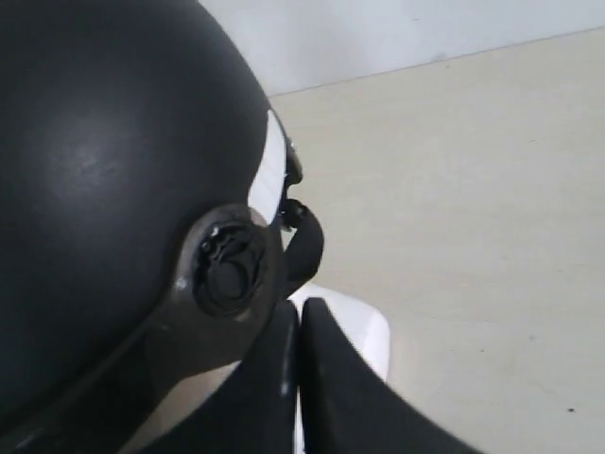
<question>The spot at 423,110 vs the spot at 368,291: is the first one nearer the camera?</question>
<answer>no</answer>
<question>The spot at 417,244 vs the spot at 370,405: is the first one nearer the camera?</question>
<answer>no</answer>
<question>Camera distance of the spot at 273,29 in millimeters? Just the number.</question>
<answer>619</answer>
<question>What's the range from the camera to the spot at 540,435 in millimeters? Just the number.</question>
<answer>334</answer>
